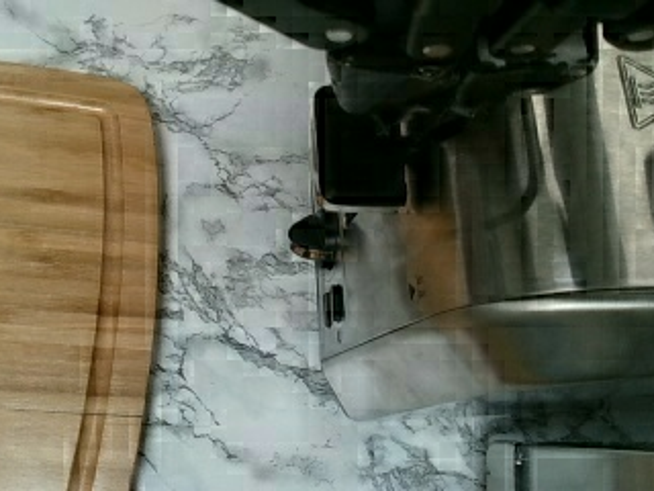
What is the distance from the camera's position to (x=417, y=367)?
8.01 inches

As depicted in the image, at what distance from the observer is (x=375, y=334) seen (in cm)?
22.8

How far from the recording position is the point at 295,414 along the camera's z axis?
31.5cm

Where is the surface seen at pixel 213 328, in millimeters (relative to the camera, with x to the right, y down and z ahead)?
(-57, 42, 317)

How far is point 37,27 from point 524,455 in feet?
1.061

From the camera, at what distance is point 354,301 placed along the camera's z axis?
0.251 meters

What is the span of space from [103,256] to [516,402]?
226 mm

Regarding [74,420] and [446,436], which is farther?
[446,436]

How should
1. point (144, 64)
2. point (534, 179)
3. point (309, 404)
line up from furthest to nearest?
1. point (144, 64)
2. point (309, 404)
3. point (534, 179)

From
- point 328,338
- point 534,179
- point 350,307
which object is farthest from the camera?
point 328,338

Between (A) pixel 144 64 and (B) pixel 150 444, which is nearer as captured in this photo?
(B) pixel 150 444

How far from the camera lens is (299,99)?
36.1 cm

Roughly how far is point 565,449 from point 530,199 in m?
0.127

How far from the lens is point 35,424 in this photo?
0.269m

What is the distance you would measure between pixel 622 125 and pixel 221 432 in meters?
0.222

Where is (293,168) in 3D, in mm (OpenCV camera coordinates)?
(-19, -43, 350)

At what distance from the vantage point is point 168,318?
1.026 ft

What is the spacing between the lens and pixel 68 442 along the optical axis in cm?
27.0

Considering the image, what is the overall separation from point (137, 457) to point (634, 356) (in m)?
0.220

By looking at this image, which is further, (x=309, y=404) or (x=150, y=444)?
(x=309, y=404)

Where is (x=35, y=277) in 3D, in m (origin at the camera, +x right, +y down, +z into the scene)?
(-0.134, 0.015, 0.285)

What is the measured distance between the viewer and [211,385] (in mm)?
309

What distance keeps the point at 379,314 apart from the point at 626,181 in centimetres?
9.0
